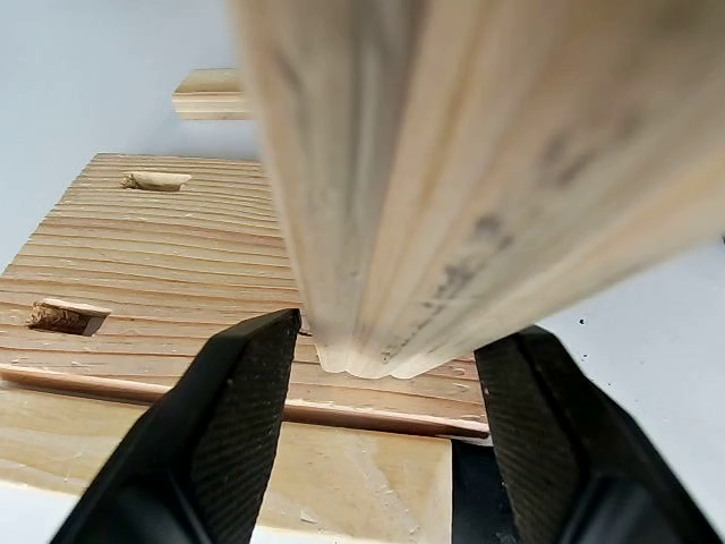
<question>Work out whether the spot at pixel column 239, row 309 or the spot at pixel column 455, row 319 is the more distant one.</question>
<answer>the spot at pixel column 239, row 309</answer>
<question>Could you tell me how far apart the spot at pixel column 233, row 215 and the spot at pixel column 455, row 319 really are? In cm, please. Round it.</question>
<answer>around 14 centimetres</answer>
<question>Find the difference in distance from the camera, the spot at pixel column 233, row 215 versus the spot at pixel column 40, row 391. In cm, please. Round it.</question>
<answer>around 4 centimetres</answer>
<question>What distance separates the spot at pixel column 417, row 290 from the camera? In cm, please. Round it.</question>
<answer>around 6 centimetres</answer>
